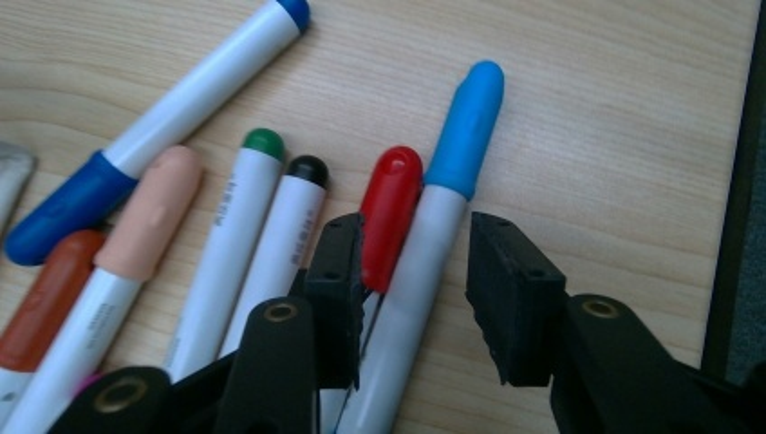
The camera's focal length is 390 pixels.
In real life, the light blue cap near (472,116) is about 0.05 m long.
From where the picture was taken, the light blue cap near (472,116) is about 0.13 m away.
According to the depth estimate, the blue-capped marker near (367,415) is 0.12 m from the camera.
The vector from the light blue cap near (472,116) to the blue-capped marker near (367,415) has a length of 0.10 m.
